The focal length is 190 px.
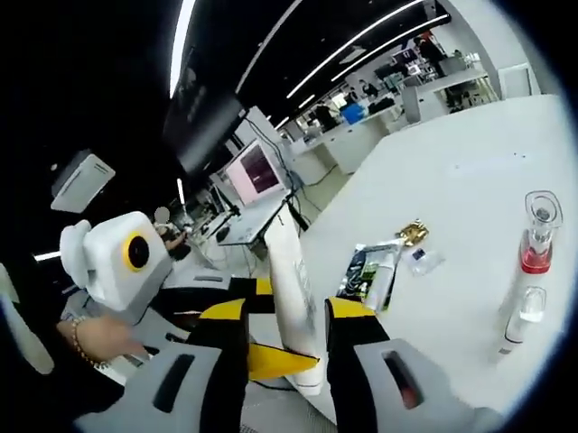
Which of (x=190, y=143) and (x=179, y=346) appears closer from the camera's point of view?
(x=179, y=346)

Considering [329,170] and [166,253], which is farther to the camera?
[329,170]

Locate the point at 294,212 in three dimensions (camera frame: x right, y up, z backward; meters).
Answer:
(0.041, 0.025, -0.917)

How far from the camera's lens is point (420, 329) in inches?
6.93

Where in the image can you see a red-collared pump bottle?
(535,244)

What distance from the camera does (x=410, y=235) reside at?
325mm

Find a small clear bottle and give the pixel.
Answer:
(519,317)

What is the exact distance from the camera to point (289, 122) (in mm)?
5174

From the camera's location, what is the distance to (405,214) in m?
0.387

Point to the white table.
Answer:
(470, 162)

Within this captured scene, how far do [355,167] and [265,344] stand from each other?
292.4cm

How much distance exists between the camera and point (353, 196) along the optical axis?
653 mm

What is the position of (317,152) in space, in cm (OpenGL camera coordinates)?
(65.1, 137.2, -379.4)

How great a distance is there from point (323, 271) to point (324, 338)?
18.3 centimetres

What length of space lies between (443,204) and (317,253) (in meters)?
0.353

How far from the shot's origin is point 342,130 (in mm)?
2676

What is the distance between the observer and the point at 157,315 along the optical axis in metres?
0.106

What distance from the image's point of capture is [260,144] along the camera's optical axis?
67.1 cm

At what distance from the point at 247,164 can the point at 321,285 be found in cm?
58.0

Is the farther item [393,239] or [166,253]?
[393,239]
